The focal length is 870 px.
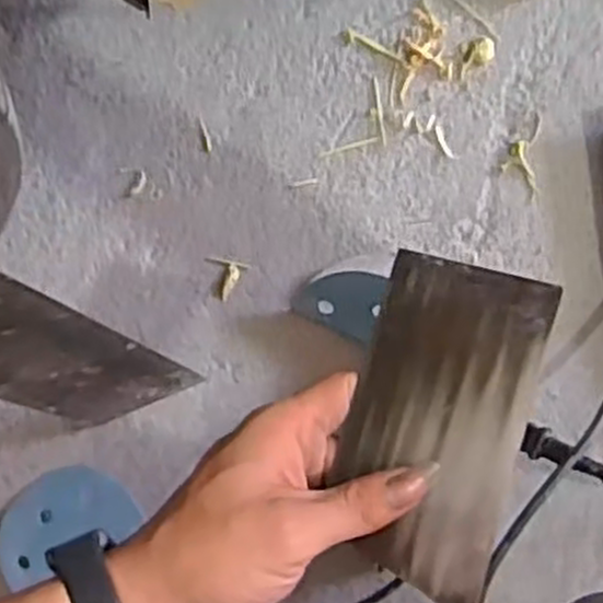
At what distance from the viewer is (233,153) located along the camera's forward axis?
0.595 meters

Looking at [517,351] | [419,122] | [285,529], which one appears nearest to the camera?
[285,529]

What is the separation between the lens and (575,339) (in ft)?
1.821

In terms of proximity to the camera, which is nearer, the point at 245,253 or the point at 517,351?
the point at 517,351

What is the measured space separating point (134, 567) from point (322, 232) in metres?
0.310

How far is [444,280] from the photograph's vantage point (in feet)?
1.236

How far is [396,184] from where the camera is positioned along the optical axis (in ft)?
1.888

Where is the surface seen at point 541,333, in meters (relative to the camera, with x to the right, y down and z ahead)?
(0.102, 0.013, 0.362)

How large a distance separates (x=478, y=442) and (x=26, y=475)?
1.259 ft

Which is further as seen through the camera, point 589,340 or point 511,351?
point 589,340

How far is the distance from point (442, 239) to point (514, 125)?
85 millimetres

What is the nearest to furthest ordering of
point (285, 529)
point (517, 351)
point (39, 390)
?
point (285, 529), point (517, 351), point (39, 390)

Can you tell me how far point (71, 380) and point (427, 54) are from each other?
0.299m

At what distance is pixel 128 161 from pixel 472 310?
1.027ft

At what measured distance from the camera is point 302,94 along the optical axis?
1.921 feet

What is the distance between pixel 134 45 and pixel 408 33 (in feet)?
0.588

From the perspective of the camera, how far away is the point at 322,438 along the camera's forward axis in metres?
0.360

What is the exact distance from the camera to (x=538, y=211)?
1.838ft

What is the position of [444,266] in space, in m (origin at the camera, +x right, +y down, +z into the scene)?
(0.063, -0.015, 0.379)

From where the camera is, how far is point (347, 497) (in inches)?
13.17

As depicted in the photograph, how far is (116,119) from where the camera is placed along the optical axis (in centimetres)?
60.5

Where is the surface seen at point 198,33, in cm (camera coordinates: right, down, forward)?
(-6.4, -17.1, 59.5)
